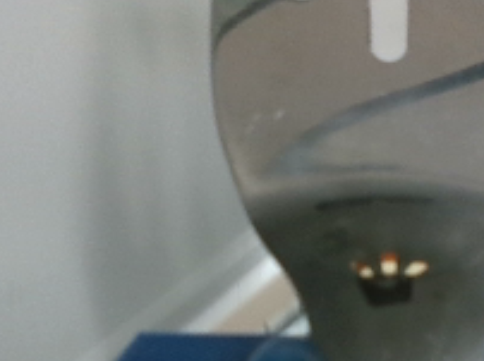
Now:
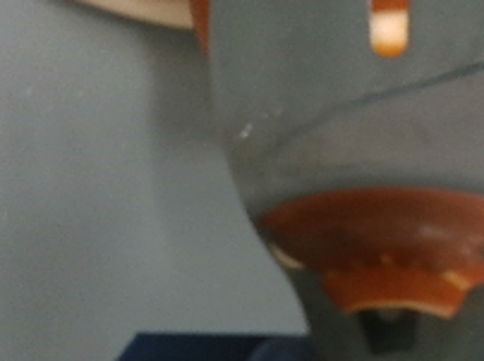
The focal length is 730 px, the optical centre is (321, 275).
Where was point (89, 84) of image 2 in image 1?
out of view
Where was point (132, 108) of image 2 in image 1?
out of view
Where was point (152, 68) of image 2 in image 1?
out of view
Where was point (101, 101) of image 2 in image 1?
out of view
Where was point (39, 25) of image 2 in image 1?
out of view
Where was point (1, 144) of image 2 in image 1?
out of view
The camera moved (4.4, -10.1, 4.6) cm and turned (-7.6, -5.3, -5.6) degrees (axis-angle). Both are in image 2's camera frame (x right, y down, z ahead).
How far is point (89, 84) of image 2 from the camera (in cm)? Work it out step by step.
In image 1: out of view, so can't triangulate
Estimated depth ≈ 14.9 cm
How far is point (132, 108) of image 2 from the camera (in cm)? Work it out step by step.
In image 1: out of view, so can't triangulate
Estimated depth ≈ 14.8 cm
